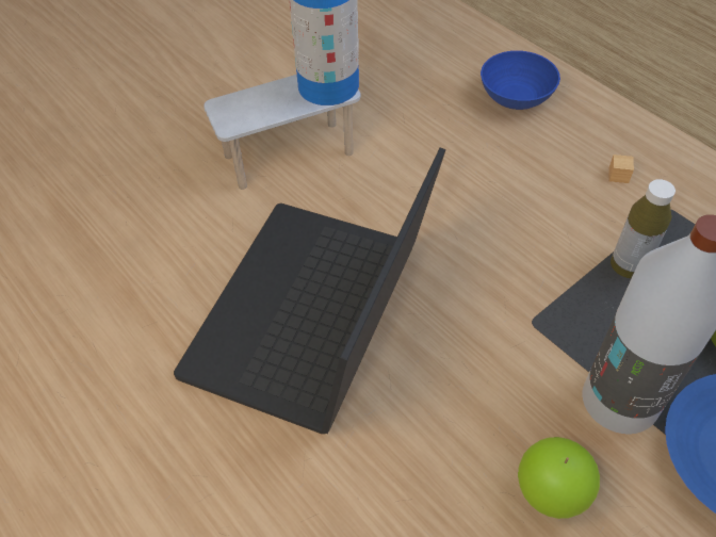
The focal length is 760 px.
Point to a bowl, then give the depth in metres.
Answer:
(519,79), 1.250 metres

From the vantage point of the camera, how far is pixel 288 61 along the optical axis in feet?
4.275

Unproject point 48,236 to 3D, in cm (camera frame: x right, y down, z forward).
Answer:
(-44.2, -4.6, 107.4)

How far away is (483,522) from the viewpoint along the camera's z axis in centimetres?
82.0

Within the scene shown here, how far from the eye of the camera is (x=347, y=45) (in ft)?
3.289

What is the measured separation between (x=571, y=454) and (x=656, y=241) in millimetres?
317

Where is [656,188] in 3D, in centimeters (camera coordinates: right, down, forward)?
(35.2, -9.5, 91.1)

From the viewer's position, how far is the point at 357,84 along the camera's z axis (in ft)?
3.534

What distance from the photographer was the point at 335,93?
3.452ft

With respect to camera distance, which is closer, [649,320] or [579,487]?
[649,320]

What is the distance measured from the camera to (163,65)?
130.3 cm

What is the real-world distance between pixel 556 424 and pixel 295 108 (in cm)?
54.4

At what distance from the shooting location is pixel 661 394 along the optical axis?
805 millimetres

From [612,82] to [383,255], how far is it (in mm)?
1772

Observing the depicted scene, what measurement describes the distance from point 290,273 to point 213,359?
0.158 metres

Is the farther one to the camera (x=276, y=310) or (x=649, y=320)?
(x=276, y=310)

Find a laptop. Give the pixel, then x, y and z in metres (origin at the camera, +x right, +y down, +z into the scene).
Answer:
(302, 312), at (-0.072, 0.056, 0.972)

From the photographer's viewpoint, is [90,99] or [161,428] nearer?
[161,428]

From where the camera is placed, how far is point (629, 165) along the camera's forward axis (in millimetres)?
1099
